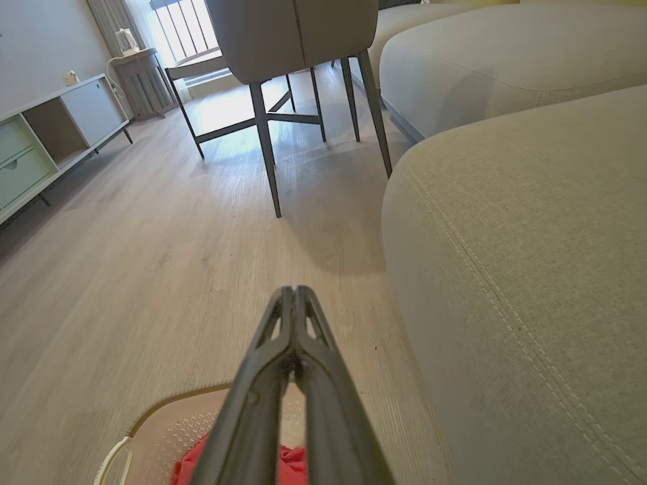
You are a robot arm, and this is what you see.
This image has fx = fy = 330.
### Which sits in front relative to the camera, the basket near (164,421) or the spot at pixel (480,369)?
The spot at pixel (480,369) sits closer.

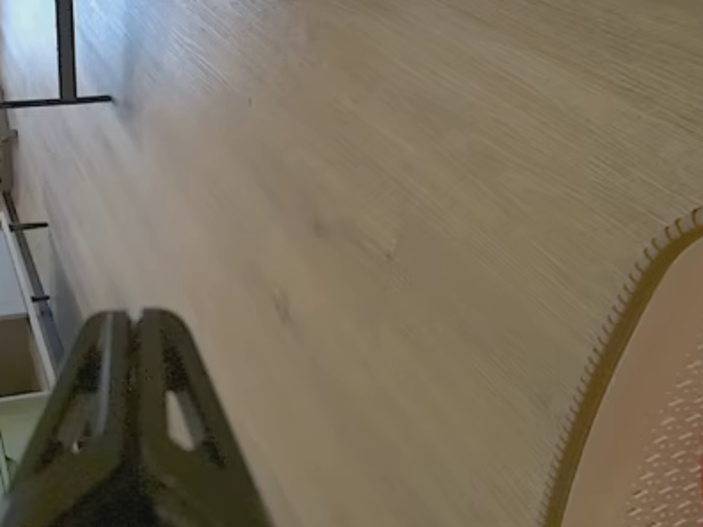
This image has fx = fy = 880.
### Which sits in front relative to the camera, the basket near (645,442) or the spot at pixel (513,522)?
The basket near (645,442) sits closer.

